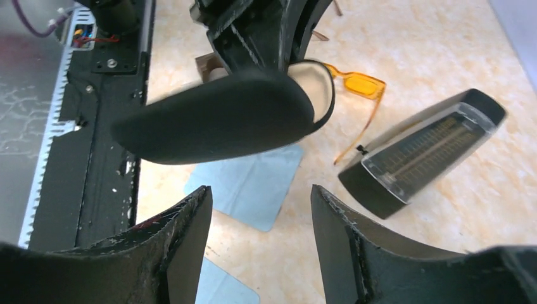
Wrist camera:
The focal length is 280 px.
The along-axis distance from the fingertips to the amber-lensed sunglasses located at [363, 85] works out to 0.294 m.
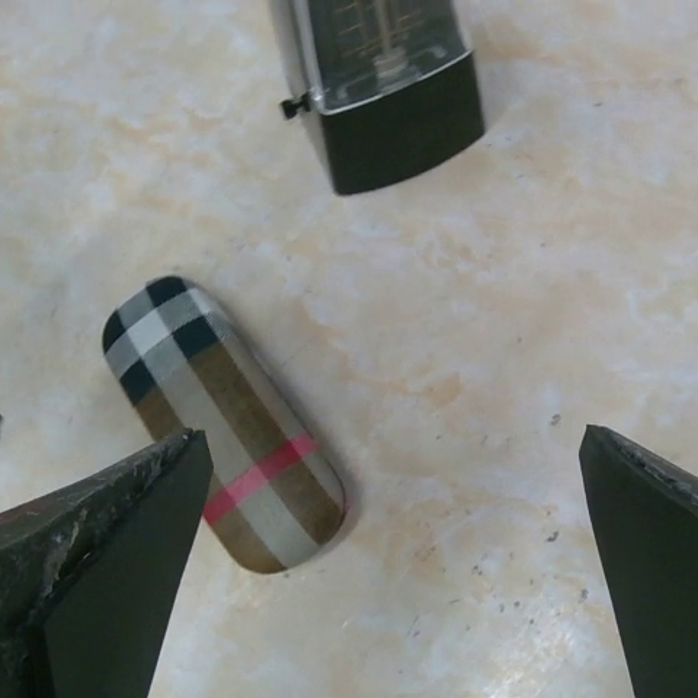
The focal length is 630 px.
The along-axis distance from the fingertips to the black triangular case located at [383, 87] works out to 0.201 m.
